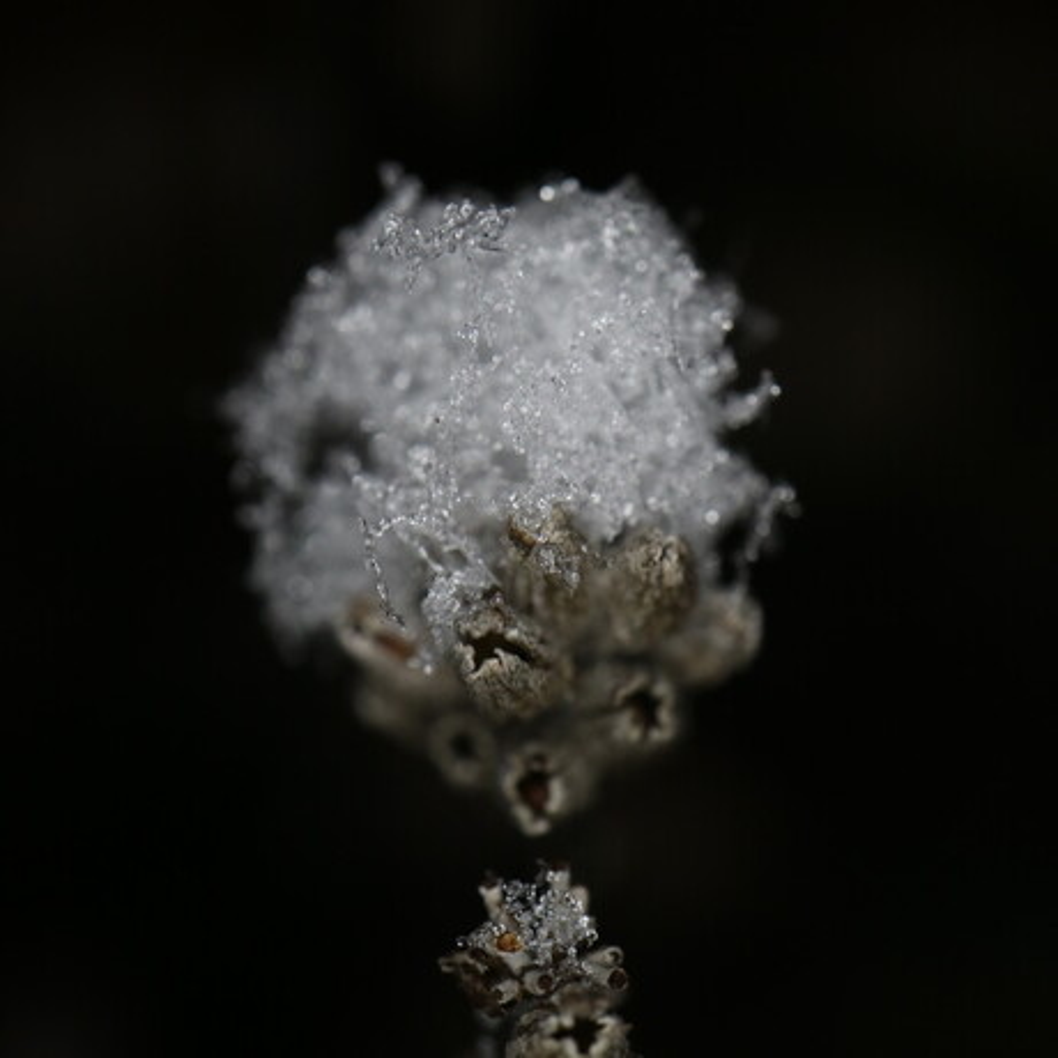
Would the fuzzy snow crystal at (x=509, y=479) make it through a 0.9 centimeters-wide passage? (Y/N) N
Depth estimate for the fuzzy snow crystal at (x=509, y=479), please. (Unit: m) 0.101 meters
